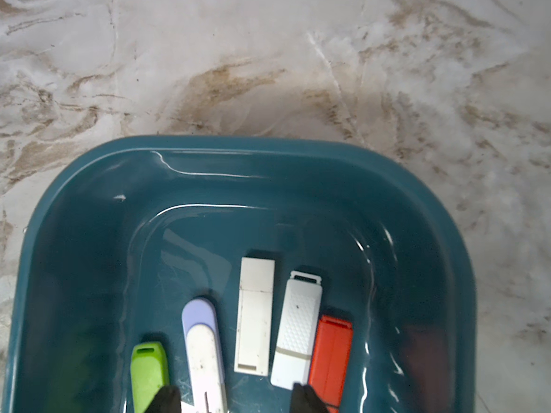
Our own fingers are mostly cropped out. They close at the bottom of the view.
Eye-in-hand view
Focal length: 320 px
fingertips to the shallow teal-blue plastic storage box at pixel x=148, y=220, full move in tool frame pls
left 5.3 cm, up 0.7 cm, forward 10.0 cm
